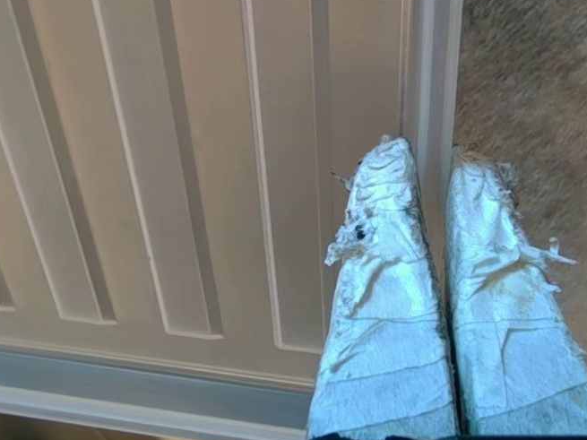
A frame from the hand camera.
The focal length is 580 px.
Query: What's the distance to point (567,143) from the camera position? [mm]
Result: It's roughly 439 millimetres from the lens.
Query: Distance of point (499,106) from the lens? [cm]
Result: 44.5 centimetres or so.
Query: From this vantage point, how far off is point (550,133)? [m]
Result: Point (550,133) sits about 0.441 metres away.
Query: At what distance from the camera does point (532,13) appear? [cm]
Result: I'd say 41.0 centimetres.
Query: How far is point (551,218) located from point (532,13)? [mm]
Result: About 171 millimetres apart.
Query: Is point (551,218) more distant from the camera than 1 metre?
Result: no
